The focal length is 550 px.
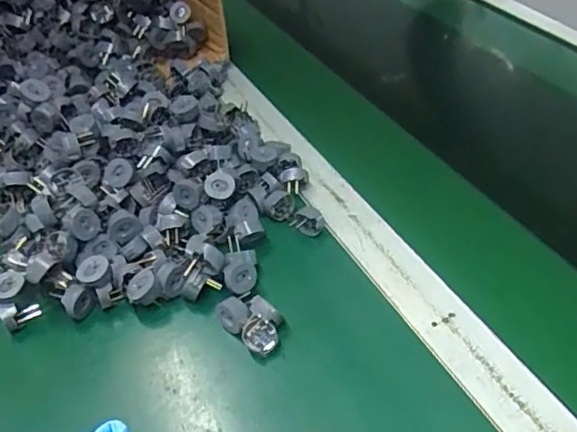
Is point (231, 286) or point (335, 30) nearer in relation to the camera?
point (231, 286)

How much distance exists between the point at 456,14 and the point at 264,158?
1.791 ft

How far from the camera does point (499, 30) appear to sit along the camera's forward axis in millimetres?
934

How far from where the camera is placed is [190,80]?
0.687 metres

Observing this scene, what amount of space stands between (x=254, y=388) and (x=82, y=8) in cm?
56.2

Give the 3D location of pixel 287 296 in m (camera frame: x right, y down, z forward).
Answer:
(-0.001, 0.070, 0.478)

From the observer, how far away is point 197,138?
607 mm

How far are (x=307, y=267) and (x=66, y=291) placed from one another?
8.19 inches

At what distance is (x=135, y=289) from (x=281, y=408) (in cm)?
16.0

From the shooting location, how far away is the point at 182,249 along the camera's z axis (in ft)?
1.673

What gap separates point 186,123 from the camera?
0.598 metres

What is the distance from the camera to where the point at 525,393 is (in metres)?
0.393

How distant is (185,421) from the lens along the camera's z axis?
41.0 centimetres

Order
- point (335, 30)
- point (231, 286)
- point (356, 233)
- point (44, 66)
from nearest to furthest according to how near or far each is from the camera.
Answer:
point (231, 286)
point (356, 233)
point (44, 66)
point (335, 30)

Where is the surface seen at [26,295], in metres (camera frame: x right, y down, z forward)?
(-0.224, 0.068, 0.480)

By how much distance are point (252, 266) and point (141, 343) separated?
11.4cm

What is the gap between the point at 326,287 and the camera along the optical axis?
47.7 cm

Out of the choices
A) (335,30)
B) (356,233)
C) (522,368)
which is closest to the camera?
(522,368)

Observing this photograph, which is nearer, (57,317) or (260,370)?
(260,370)

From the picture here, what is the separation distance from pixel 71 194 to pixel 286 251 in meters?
0.197

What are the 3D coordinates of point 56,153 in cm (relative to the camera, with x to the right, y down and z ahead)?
(-22.9, -6.1, 55.6)

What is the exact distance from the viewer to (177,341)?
0.462m
